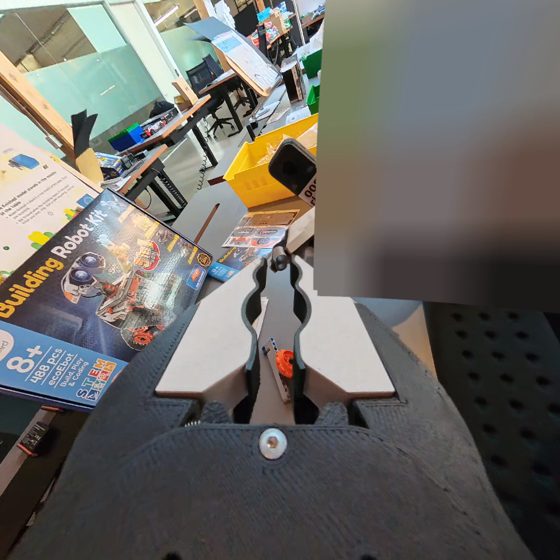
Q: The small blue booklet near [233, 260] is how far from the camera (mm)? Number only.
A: 519
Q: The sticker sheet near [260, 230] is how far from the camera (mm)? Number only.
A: 556
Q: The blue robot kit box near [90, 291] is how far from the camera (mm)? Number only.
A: 338
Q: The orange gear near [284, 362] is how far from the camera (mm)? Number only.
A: 289
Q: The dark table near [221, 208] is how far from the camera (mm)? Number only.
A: 723
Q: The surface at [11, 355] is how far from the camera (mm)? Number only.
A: 265
